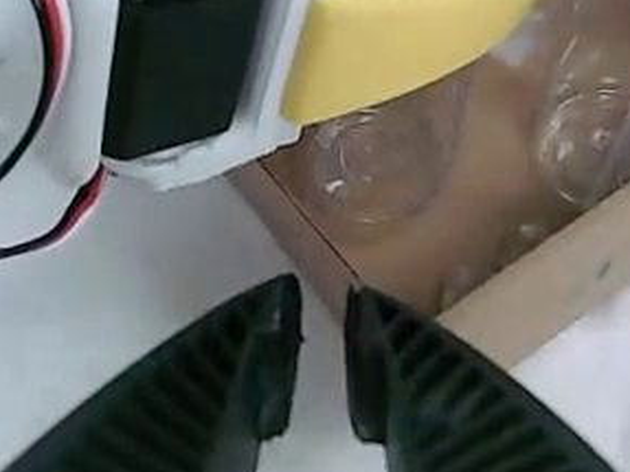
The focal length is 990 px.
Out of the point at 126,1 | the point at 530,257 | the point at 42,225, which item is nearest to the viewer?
the point at 126,1

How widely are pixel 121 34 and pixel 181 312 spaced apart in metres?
0.136

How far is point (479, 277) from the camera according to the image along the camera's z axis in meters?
0.258

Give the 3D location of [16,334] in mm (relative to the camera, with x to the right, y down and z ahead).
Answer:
(-79, 26, 267)

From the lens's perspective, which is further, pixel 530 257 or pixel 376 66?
pixel 530 257

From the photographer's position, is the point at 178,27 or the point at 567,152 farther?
the point at 567,152

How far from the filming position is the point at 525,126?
27.7 centimetres

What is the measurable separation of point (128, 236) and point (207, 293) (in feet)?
0.098

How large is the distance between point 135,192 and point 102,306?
0.115 ft

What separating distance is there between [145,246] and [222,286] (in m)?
0.025

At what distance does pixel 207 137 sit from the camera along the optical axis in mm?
159

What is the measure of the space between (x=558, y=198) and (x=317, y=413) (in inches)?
3.38

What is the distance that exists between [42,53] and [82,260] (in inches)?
5.73

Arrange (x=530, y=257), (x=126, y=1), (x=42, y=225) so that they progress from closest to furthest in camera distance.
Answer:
(x=126, y=1) → (x=530, y=257) → (x=42, y=225)

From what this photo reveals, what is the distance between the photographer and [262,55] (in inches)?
5.87

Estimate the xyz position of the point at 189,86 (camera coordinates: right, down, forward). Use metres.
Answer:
(-0.019, -0.022, 0.148)

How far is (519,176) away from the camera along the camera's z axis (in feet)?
0.887

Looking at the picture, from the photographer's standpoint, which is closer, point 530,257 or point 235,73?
point 235,73

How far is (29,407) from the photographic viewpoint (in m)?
0.258

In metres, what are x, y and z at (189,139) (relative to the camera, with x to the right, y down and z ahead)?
(-0.020, -0.015, 0.157)

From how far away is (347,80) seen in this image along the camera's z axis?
0.154 meters

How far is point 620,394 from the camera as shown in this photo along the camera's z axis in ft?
0.793

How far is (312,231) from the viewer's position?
229mm
